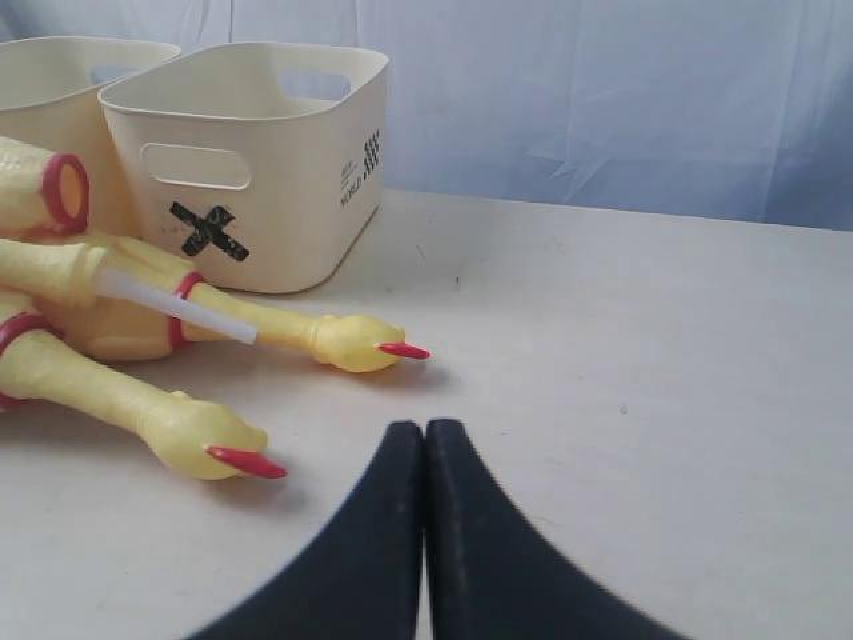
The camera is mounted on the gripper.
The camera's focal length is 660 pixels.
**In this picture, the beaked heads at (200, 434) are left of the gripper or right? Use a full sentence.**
From the hand's current position, the beaked heads at (200, 434) are to the left.

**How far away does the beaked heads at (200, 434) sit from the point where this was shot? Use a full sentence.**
The beaked heads at (200, 434) are at a depth of 31.9 cm.

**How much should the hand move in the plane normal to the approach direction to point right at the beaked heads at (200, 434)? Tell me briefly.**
The gripper should go 10.6 cm left and 10.4 cm down.

